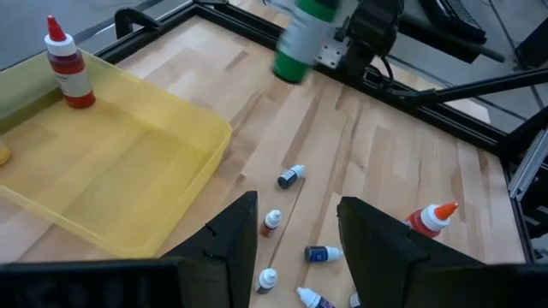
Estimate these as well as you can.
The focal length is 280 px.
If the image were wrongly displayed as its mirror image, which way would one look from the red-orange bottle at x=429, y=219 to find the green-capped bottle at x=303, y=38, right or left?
right
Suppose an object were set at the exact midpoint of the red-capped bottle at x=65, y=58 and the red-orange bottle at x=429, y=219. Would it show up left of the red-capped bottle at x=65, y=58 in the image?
no
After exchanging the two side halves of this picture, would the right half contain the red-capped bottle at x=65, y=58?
yes
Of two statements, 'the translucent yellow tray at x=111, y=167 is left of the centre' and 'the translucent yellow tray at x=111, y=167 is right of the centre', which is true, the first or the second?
the first
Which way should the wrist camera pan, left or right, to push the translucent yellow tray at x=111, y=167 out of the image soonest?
right
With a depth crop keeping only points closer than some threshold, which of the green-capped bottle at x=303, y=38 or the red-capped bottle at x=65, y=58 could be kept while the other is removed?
the green-capped bottle
